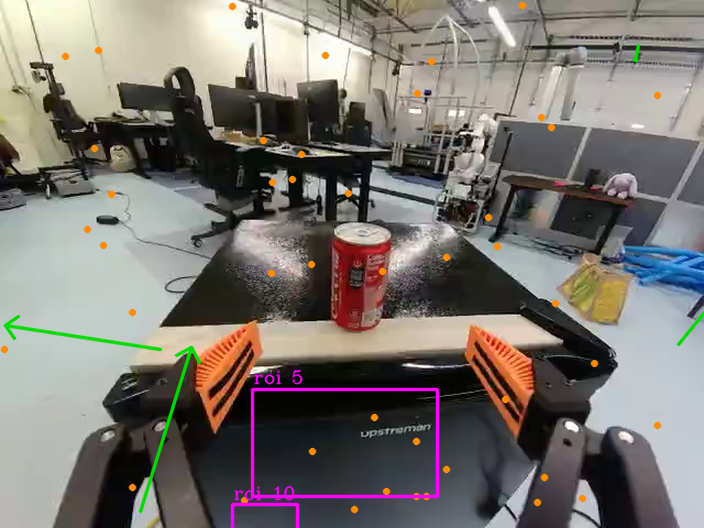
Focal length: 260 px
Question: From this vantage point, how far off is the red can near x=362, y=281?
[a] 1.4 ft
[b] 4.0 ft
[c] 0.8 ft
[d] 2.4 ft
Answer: c

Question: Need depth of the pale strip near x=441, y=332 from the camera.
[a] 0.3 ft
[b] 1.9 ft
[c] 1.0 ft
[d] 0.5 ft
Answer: c

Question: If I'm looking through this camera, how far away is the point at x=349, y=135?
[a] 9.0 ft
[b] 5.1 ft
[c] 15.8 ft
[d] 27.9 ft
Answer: a

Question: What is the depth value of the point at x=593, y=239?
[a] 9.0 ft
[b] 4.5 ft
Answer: a

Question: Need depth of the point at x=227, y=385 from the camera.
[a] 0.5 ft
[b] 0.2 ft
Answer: a

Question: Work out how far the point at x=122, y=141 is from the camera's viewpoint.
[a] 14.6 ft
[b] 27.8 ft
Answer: a

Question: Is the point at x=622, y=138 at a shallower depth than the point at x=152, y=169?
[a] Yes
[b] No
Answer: a

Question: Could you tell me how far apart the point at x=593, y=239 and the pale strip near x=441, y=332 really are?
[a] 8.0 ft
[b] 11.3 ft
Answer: b

